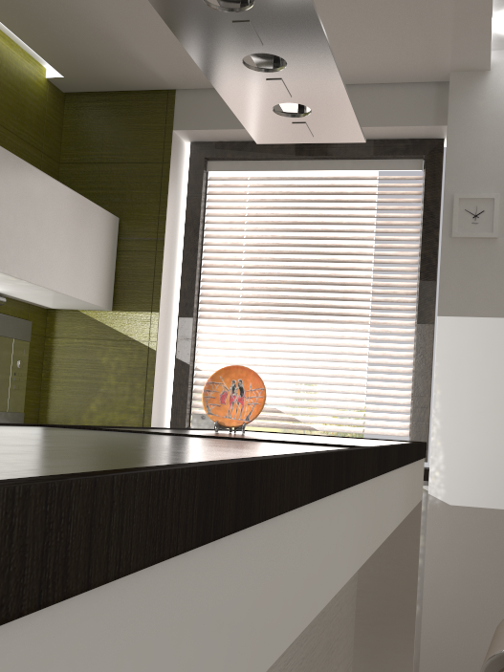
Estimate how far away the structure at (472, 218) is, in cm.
344.3
